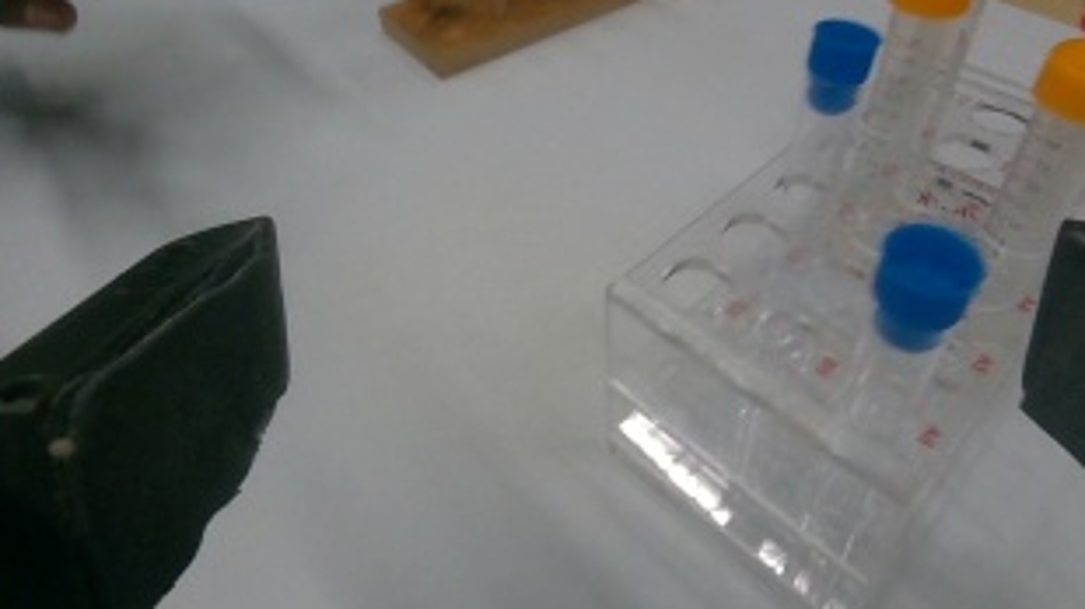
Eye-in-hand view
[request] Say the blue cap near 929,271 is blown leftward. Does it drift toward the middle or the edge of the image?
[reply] The middle
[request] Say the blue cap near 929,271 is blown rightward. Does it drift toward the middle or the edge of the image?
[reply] The edge
